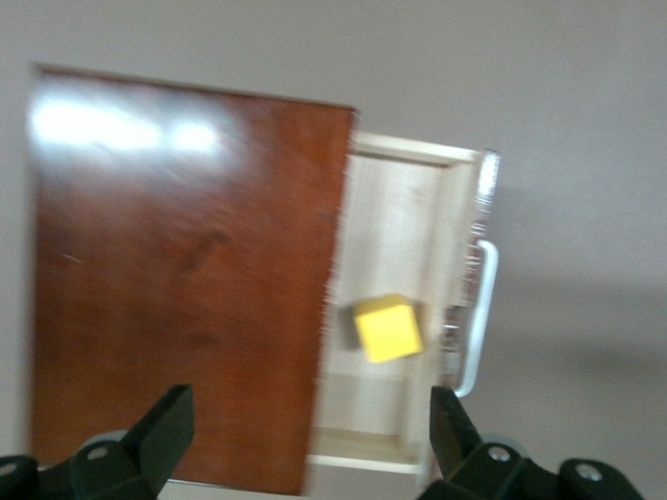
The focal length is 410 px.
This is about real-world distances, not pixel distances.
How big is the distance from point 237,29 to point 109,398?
0.45 m

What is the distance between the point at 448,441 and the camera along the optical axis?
12.3 cm

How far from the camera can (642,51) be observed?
0.52 meters

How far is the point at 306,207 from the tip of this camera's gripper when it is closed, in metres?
0.19

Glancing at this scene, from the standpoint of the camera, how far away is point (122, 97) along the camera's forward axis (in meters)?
0.32

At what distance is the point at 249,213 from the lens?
1.078 ft

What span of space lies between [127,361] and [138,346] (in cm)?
1.7

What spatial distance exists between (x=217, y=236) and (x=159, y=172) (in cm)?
6.9

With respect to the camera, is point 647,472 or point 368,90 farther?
point 647,472

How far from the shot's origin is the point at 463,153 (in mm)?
373

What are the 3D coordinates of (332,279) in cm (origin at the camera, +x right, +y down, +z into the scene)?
(-0.3, 2.1, 33.5)

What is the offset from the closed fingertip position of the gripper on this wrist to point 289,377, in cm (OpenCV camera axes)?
(-3.0, 4.3, 18.1)

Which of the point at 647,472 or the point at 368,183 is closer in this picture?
the point at 368,183

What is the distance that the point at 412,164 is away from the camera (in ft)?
1.36

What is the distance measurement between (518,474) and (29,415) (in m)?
0.41

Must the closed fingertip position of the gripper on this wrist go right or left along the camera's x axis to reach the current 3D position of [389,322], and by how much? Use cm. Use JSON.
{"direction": "right", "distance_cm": 6.0}

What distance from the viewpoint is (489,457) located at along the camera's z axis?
0.335 feet

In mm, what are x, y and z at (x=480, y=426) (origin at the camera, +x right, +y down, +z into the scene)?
(209, 250, 582)

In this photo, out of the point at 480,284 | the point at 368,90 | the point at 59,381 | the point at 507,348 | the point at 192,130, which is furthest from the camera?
the point at 507,348

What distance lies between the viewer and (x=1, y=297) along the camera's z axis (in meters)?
0.56

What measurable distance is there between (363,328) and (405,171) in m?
0.17

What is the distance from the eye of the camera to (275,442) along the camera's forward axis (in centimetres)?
35.2

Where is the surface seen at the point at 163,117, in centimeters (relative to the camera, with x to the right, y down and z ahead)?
(-13.8, -10.9, 31.9)

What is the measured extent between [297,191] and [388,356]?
184 mm

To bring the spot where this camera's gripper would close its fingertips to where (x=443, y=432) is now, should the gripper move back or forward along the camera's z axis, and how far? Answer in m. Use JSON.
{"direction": "back", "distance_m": 0.035}

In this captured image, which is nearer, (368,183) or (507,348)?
(368,183)

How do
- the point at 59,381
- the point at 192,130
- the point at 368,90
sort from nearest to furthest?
the point at 192,130 → the point at 59,381 → the point at 368,90
